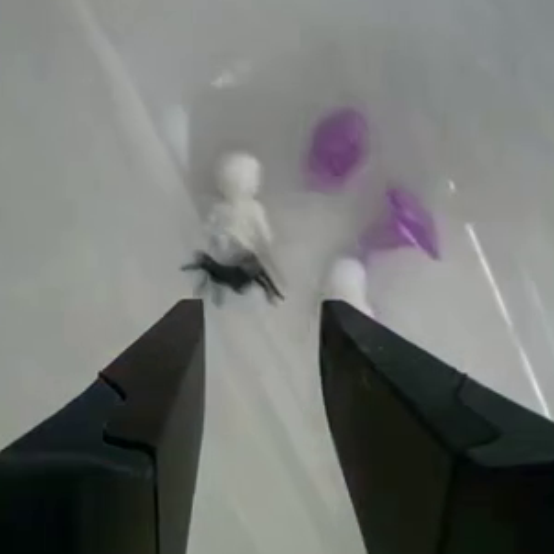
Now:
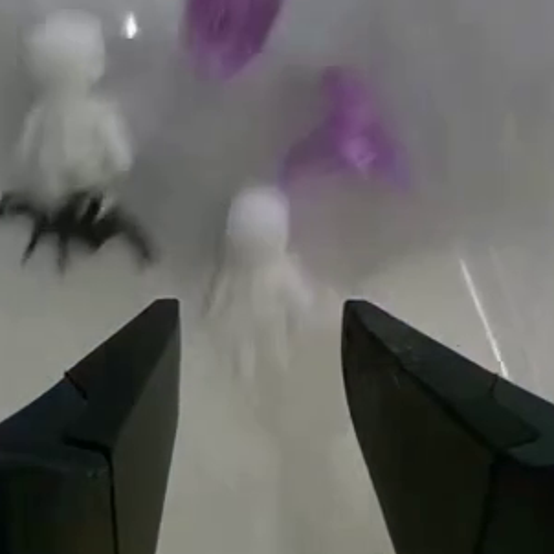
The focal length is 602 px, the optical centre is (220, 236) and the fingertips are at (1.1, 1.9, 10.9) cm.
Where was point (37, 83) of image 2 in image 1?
[219, 191]
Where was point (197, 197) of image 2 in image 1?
[310, 262]
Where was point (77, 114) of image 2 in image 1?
[241, 209]
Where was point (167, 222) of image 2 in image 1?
[290, 277]
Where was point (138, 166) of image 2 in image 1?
[276, 242]
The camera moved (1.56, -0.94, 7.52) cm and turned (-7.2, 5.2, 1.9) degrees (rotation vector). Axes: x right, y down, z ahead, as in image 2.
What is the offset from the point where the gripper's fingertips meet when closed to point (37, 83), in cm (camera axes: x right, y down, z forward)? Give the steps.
In image 1: (219, 191)
Lens distortion: small
Without the rotation = (219, 191) rotated by (7.2, -5.2, -1.9) degrees = (161, 114)
Parallax in x = 161 - 37 = 124 px
Pixels from centre = 161 - 220 = -59 px
Depth = (focal length × move right - pixels from centre × move ahead) / parallax = (602 × 1.56 - (-59) × 7.52) / 124 = (939.12 - (-443.68)) / 124 = 1382.8 / 124 = 11.2 cm
Right of the camera = (x - centre x) × depth / focal length = (37 - 220) × 11.2 / 602 = -3.4 cm
Down from the camera = (y - centre y) × depth / focal length = (83 - 236) × 11.2 / 602 = -2.8 cm
From the fingertips = (right, down, depth) - fingertips = (-3.4, -2.8, 11.2) - (1.1, 1.9, 10.9) = (-4.5, -4.7, 0.3) cm
Between the fingers? no
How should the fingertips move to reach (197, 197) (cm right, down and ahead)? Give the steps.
In image 1: (310, 262)
Lens distortion: small
Without the rotation = (310, 262) rotated by (7.2, -5.2, -1.9) degrees = (254, 184)
Parallax in x = 254 - 197 = 57 px
Pixels from centre = 254 - 220 = 34 px
Depth = (focal length × move right - pixels from centre × move ahead) / parallax = (602 × 1.56 - 34 × 7.52) / 57 = (939.12 - 255.68) / 57 = 683.44 / 57 = 12.0 cm
Right of the camera = (x - centre x) × depth / focal length = (197 - 220) × 12.0 / 602 = -0.5 cm
Down from the camera = (y - centre y) × depth / focal length = (197 - 236) × 12.0 / 602 = -0.8 cm
From the fingertips = (right, down, depth) - fingertips = (-0.5, -0.8, 12.0) - (1.1, 1.9, 10.9) = (-1.6, -2.7, 1.1) cm
Between the fingers? no
